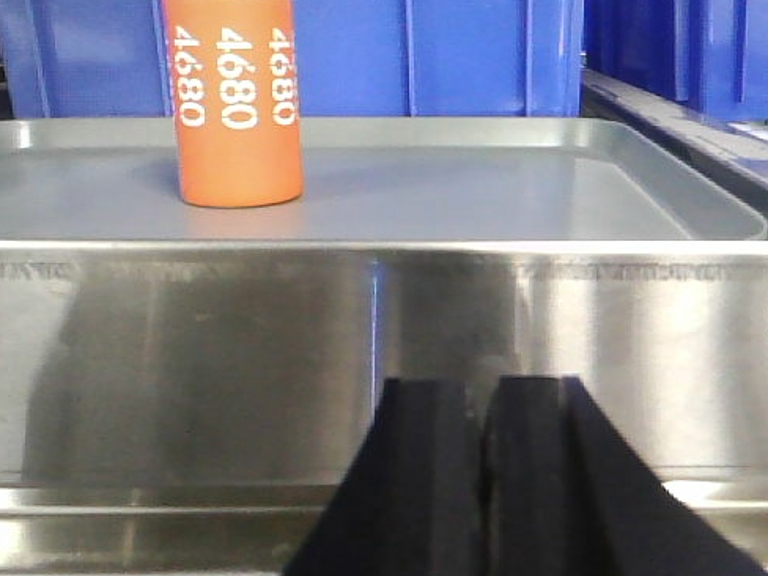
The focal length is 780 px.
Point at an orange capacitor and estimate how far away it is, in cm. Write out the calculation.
Position in the image: (230, 35)
Edges: (172, 97), (296, 88)
Size in pixels = √((296 - 172)² + (97 - 88)²) = 124 px
Physical size ≈ 4.4 cm
Distance from the camera = focal length · physical size / size in pixels = 780 · 4.4 / 124 = 27.7 cm
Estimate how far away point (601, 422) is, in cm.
10.8
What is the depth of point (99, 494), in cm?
20.9
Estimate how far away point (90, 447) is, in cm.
21.0
